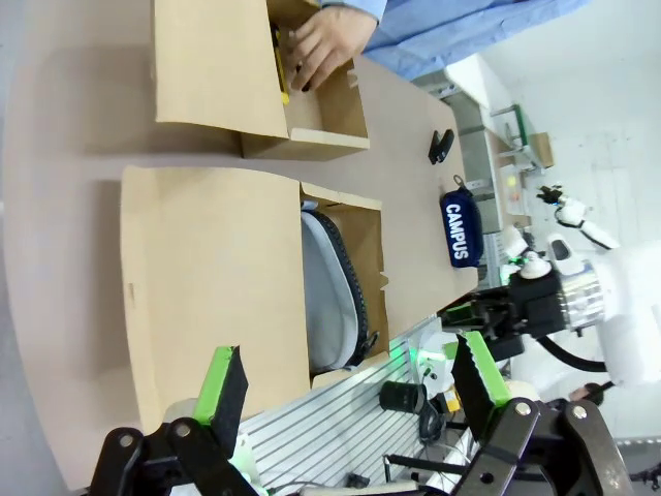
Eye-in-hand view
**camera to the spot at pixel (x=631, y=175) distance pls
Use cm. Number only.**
218.5

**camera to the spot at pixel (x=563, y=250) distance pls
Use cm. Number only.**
41.5

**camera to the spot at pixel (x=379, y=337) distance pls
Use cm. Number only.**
56.0

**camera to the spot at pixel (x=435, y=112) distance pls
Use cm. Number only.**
102.2

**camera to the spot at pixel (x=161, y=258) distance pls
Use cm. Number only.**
30.4

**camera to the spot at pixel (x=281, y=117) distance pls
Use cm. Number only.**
40.7

